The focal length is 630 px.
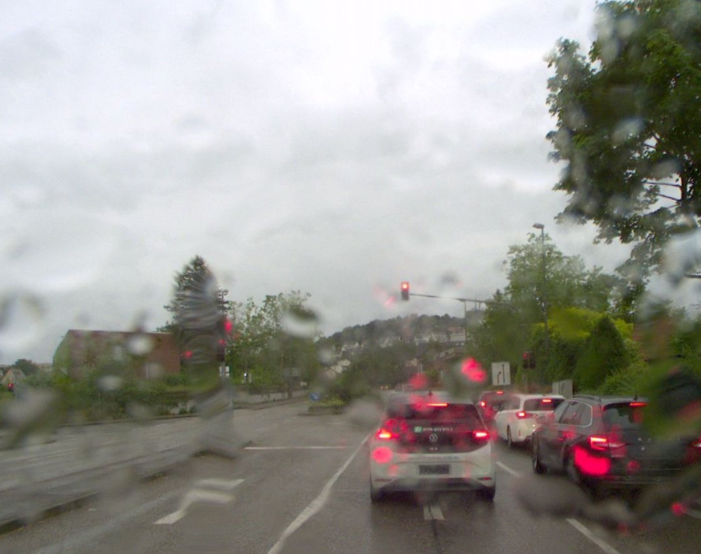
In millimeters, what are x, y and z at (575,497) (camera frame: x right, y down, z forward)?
(3205, 3054, 8317)

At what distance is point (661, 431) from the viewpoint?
7.30 metres

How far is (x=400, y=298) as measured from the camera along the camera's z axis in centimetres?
3206

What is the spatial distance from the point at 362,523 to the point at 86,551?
3047 mm

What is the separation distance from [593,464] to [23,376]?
138 ft

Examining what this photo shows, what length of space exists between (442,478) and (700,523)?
318 cm

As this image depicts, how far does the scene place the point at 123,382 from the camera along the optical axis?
45.1m

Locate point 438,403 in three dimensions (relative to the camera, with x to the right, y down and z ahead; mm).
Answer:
(1222, 1698, 8389)

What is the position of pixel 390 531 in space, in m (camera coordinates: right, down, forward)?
(0.54, 3.30, 7.88)

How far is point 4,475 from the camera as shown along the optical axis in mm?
13096

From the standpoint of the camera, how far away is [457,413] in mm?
8219

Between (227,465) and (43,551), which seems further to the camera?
(227,465)

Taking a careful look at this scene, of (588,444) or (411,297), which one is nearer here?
(588,444)

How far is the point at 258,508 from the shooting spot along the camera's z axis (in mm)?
8171

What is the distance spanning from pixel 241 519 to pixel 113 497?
295 cm

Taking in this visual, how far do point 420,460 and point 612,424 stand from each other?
254 centimetres

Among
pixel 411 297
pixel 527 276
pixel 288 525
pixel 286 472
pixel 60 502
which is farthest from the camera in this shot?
pixel 527 276

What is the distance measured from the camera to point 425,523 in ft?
25.4

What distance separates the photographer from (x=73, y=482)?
10406mm

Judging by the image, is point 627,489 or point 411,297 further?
point 411,297

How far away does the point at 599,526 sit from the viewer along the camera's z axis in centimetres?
682

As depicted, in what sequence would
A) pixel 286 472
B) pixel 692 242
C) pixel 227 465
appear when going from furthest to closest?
pixel 692 242, pixel 227 465, pixel 286 472

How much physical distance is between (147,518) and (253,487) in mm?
2668
